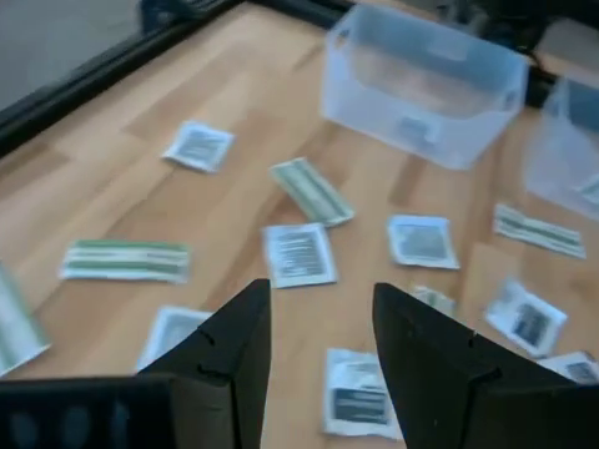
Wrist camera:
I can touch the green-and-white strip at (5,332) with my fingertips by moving 0.196 meters to the left, 0.098 meters down and 0.125 meters forward.
